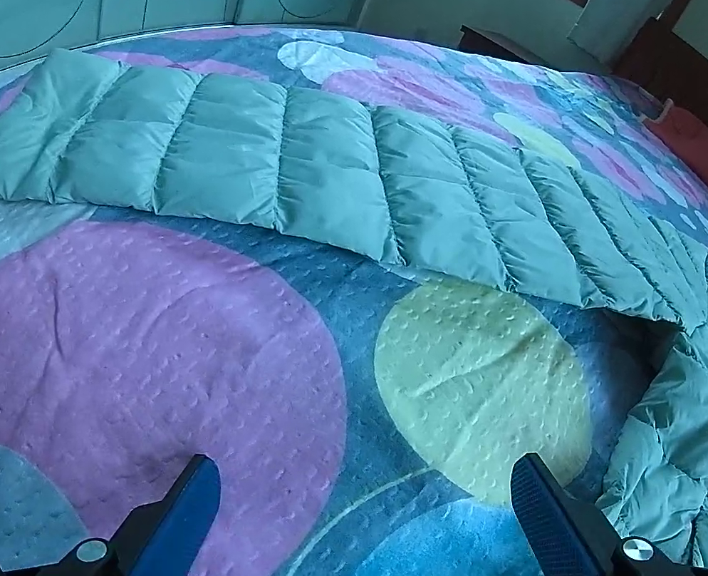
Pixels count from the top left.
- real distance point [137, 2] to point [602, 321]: 72.9 in
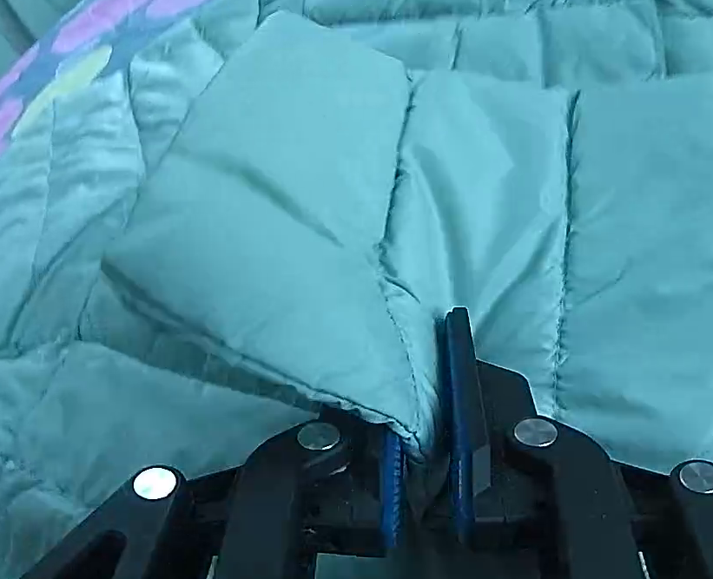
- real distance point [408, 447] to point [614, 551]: 1.8 in
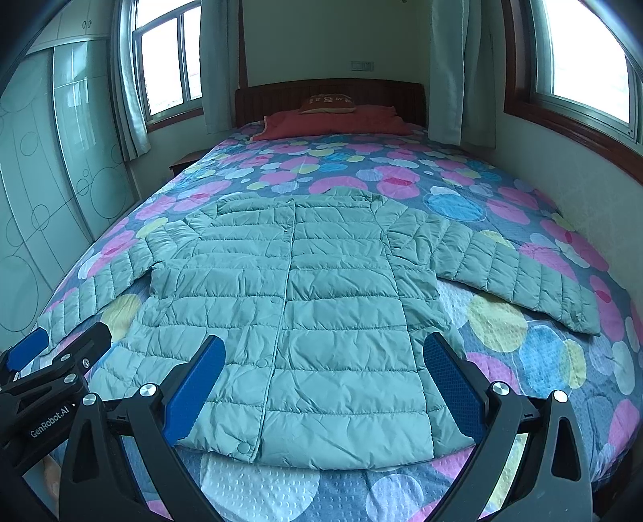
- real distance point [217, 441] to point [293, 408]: 3.1 in
